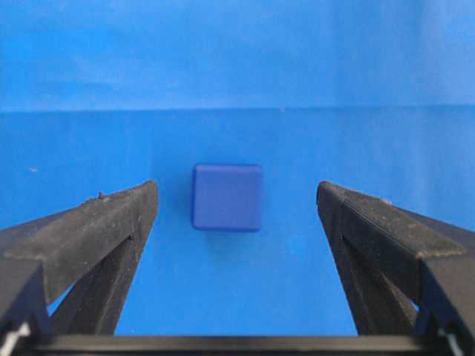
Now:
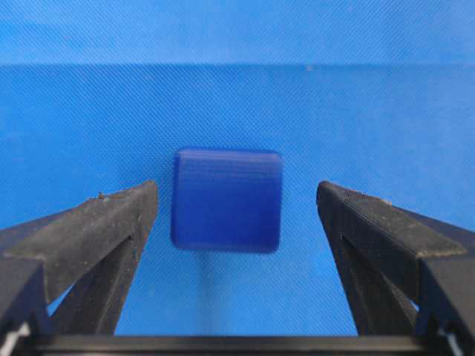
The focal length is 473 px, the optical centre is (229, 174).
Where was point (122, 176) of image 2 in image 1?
hidden
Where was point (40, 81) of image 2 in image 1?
[96, 120]
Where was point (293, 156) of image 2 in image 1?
[272, 169]
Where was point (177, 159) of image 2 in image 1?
[194, 170]
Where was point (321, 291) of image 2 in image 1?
[294, 263]
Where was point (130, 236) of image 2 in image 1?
on the gripper
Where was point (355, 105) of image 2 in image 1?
[314, 134]
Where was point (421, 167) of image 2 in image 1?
[361, 176]
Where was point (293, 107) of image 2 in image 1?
[272, 136]
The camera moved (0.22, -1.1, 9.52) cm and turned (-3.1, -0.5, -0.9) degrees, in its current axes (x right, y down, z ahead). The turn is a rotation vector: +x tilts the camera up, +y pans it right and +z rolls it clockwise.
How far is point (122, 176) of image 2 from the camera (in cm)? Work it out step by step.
In image 1: hidden, so can't triangulate
Depth ≈ 21.7 cm
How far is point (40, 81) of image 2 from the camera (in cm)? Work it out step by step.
In image 1: (96, 120)
Lens distortion: small
With the camera's turn undone = (96, 120) rotated by (3.1, 0.5, 0.9) degrees = (100, 92)
Disparity in x = 100 − 40 = 60 px
Pixels from centre = 100 − 229 = -129 px
Depth = (focal length × move right − pixels from centre × move ahead) / disparity = (473 × 0.22 − (-129) × 9.52) / 60 = (104.06 − (-1228.08)) / 60 = 1332.14 / 60 = 22.2 cm
